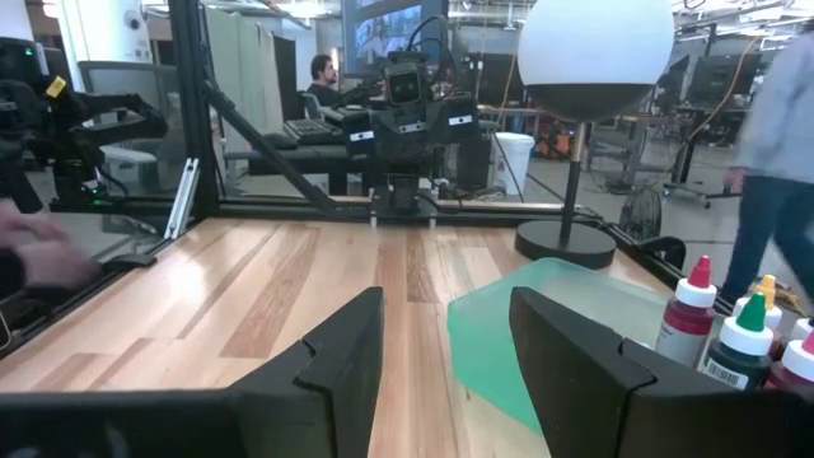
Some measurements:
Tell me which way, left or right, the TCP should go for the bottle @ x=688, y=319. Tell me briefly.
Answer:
right
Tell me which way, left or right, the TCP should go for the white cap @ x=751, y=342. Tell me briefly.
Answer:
right
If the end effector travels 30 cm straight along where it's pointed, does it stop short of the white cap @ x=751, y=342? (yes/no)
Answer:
no
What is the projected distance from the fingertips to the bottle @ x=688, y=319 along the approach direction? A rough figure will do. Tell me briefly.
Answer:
20 cm ahead.
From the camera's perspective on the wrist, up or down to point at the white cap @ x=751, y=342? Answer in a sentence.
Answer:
Move the hand down.
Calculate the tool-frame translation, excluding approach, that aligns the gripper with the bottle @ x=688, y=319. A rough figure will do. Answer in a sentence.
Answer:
Go 22 cm to the right and 13 cm down.
